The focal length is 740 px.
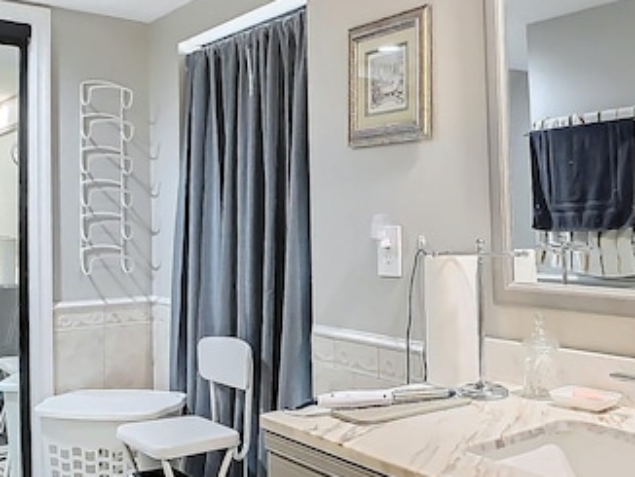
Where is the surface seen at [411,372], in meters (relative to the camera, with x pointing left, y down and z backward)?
(-0.26, 0.37, -2.01)

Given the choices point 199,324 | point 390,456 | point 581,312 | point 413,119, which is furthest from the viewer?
point 199,324

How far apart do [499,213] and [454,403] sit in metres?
0.48

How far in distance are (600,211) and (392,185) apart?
65cm

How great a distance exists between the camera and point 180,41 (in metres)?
3.15

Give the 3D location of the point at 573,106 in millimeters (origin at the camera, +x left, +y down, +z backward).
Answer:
(-574, -295, -1638)

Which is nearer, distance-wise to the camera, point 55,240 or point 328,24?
point 328,24

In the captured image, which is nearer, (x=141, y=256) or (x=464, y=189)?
(x=464, y=189)

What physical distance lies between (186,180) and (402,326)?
4.50 ft

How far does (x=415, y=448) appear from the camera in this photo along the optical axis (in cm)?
127

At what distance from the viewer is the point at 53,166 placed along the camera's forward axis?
3.14 metres

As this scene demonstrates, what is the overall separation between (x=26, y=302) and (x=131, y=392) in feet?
1.89

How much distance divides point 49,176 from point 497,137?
2.03 m

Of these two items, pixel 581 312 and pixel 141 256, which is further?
pixel 141 256

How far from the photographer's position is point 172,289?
10.3ft

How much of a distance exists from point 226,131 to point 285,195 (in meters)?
0.45

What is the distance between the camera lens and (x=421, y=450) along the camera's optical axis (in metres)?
1.25

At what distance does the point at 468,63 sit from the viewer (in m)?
1.85

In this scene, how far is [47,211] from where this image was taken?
3.12 m

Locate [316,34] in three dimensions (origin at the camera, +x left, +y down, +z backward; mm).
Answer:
(-3, -643, -2391)

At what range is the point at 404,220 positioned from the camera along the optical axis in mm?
2049

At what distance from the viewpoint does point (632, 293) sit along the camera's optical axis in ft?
4.94

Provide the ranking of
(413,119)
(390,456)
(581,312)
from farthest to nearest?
(413,119) > (581,312) > (390,456)
